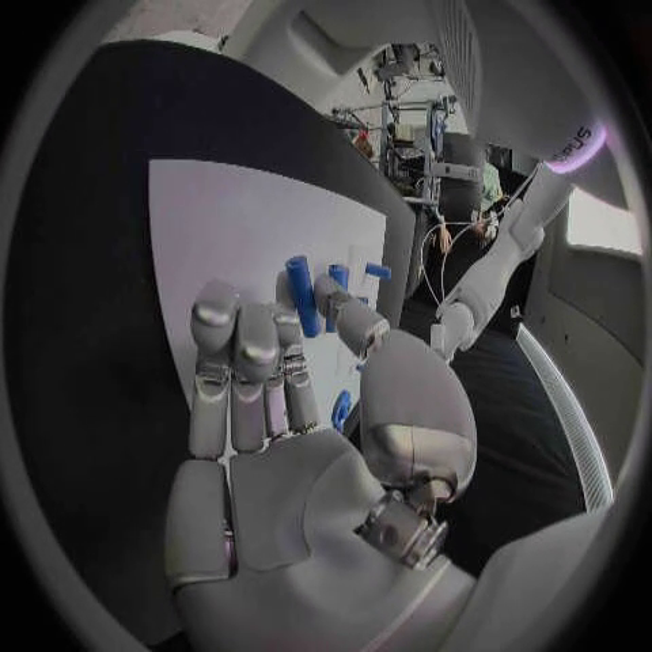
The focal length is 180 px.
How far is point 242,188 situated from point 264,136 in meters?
0.042

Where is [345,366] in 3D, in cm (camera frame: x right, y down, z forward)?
(4.7, 6.3, 34.5)

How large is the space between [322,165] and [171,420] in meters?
0.244

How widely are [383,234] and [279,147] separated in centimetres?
29.8

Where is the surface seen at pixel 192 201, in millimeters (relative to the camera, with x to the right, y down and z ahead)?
(-82, -62, 88)

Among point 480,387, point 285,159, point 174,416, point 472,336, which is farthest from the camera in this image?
point 480,387

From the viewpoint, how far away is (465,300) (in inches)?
14.13

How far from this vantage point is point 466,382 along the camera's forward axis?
131.4cm

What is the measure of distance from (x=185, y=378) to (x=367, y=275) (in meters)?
0.308

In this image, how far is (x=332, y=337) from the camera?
27.4 cm

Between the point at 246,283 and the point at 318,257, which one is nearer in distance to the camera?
the point at 246,283

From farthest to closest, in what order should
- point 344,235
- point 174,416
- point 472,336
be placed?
1. point 472,336
2. point 344,235
3. point 174,416

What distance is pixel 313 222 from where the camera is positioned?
18.4cm

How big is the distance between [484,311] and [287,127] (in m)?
0.464

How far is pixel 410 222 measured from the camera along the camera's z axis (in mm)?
586

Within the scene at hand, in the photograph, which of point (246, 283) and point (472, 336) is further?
point (472, 336)

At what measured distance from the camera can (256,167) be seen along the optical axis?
0.385 feet

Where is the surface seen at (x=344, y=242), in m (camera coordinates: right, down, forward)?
(0.032, -0.092, 0.241)

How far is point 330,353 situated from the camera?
0.284m

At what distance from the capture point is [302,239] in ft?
0.584

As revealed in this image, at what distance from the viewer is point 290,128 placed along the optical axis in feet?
0.420

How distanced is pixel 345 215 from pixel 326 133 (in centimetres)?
9.0

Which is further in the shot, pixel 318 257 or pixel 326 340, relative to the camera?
pixel 326 340
